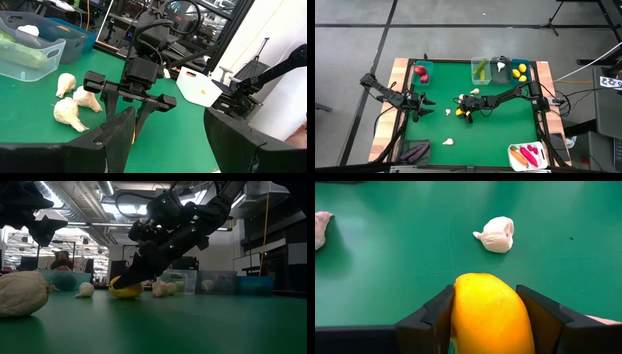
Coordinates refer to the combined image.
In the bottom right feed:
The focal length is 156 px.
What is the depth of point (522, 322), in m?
0.079
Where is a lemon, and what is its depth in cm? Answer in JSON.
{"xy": [485, 308], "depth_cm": 8.2}
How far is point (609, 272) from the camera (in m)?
0.146
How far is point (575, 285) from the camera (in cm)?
14.1
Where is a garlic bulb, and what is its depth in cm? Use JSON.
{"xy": [497, 234], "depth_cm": 14.4}
